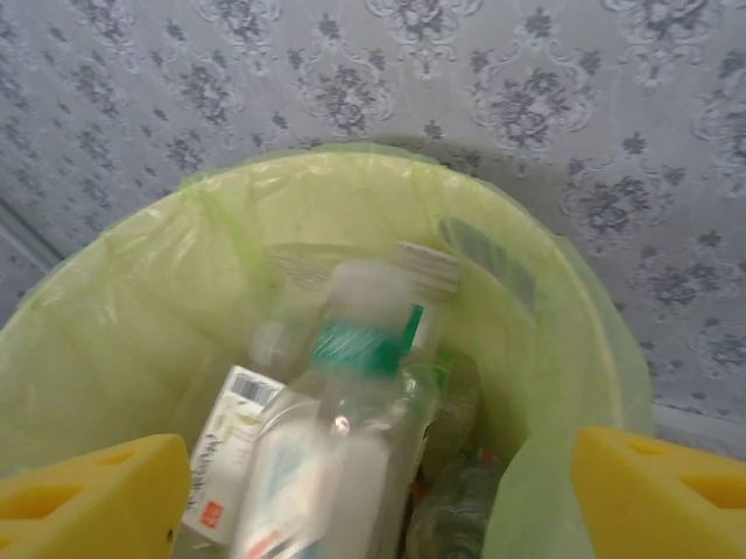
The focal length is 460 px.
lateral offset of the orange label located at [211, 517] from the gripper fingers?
0.081 meters to the left, roughly.

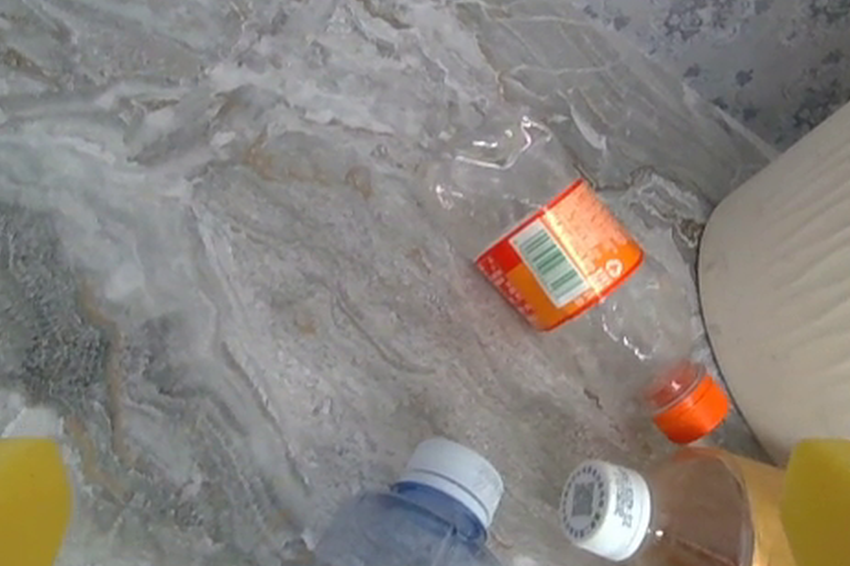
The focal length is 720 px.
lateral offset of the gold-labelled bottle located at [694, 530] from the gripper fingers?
0.095 meters to the right, roughly.

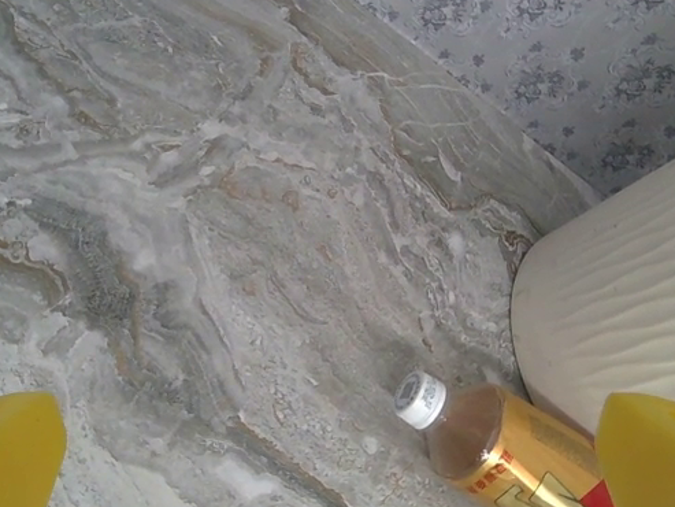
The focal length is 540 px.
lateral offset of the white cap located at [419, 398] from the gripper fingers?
0.053 meters to the right, roughly.

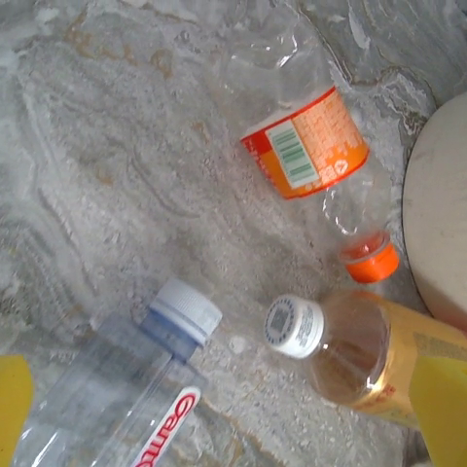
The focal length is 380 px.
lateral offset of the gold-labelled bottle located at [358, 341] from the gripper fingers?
0.073 meters to the right, roughly.

